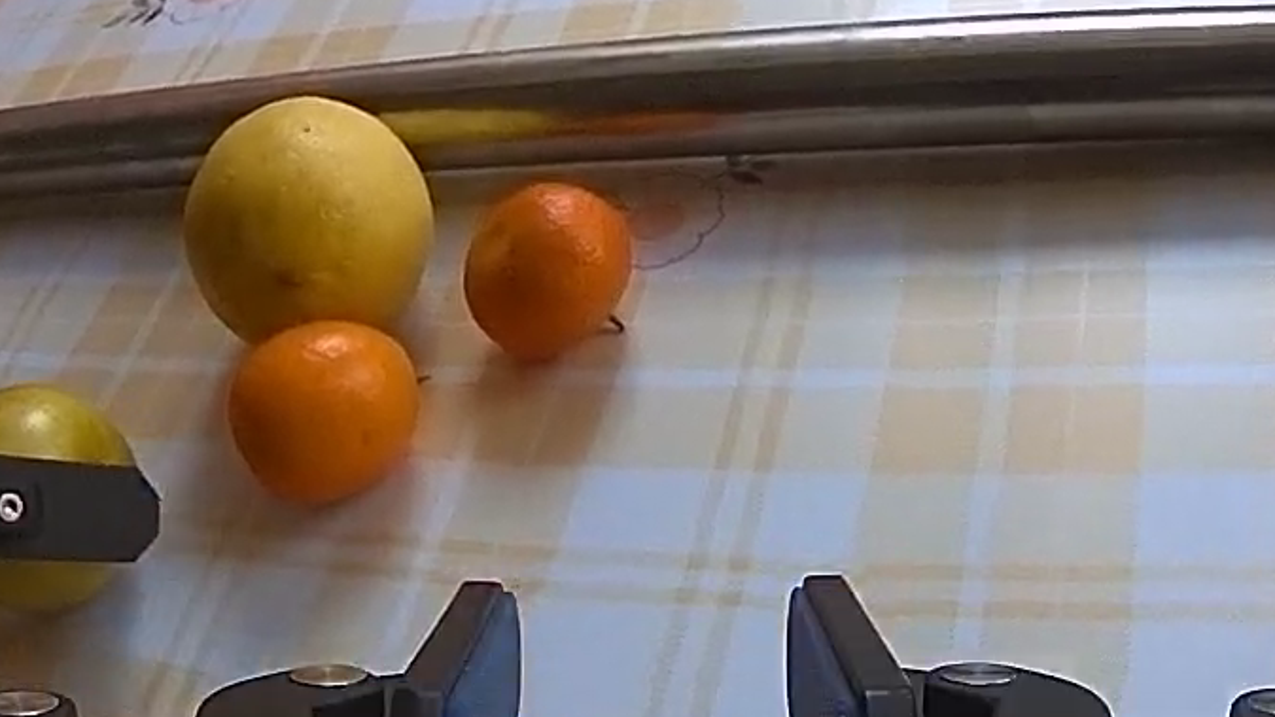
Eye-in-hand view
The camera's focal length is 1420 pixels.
- Does the small orange fruit near column 549, row 250 stretch wider than 2 cm? Return a boolean.
- true
- How far away from the viewer does the large yellow fruit near column 309, row 209 sit?
- Estimated at 28.4 cm.
- Find the true width of the large yellow fruit near column 309, row 209.
- Something like 5.4 cm.
